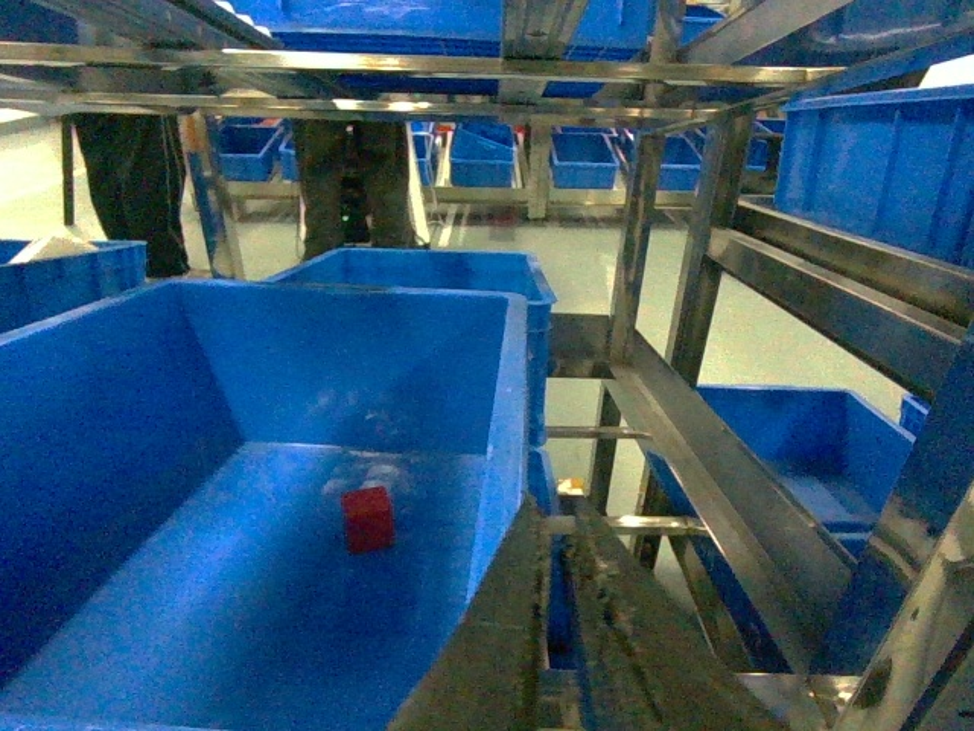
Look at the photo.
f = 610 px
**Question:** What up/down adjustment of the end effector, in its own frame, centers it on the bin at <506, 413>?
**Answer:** down: 99 mm

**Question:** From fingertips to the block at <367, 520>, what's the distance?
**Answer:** 396 mm

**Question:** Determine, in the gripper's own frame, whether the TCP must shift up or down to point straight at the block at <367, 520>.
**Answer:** down

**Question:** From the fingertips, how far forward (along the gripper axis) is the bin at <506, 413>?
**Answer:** 184 mm

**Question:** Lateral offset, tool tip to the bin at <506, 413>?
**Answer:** left: 10 mm

